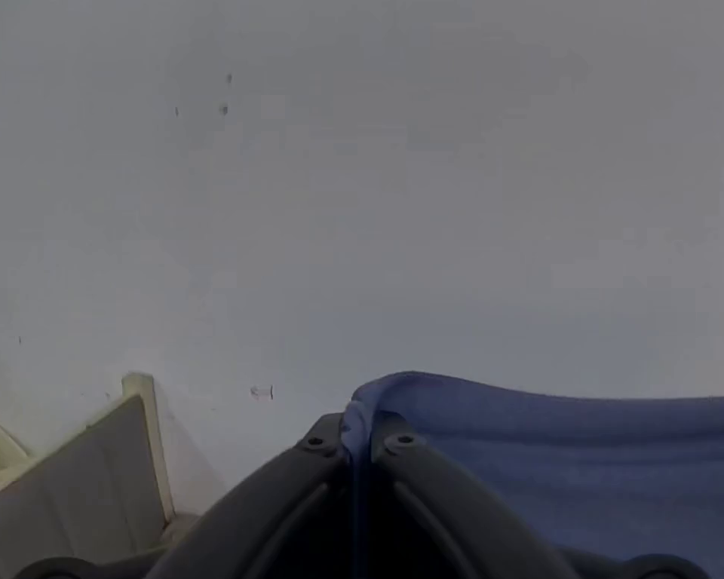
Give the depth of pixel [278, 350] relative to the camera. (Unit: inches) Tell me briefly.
It's roughly 31.2 inches from the lens.
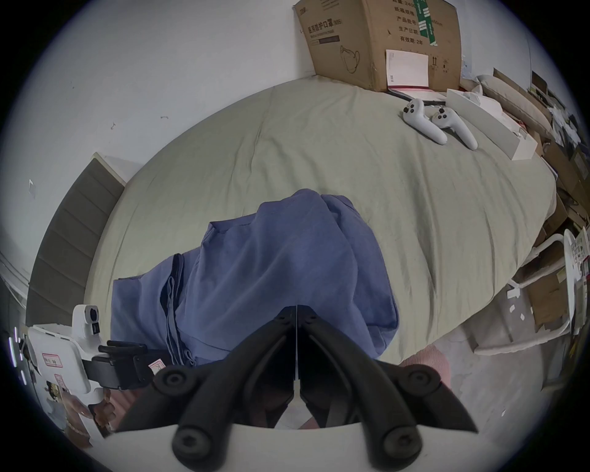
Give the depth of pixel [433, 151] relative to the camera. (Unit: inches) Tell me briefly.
It's roughly 8.5 inches from the lens.
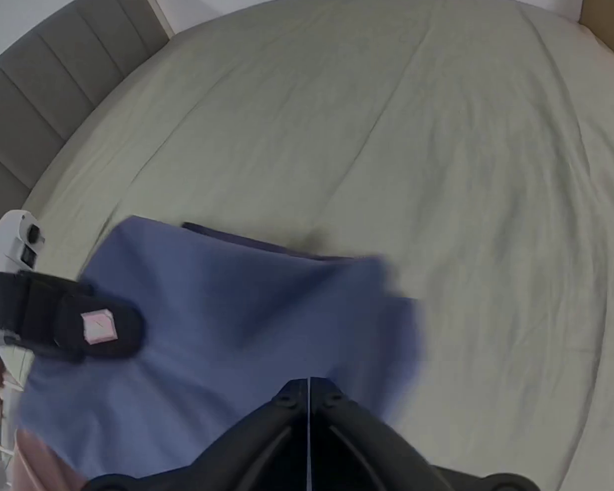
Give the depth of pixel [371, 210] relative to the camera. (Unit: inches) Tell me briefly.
It's roughly 8.0 inches from the lens.
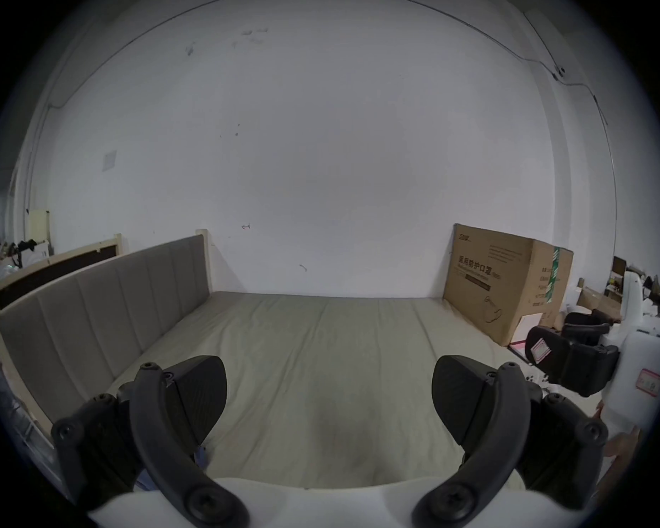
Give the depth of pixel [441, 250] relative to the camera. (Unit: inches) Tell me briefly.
It's roughly 45.4 inches from the lens.
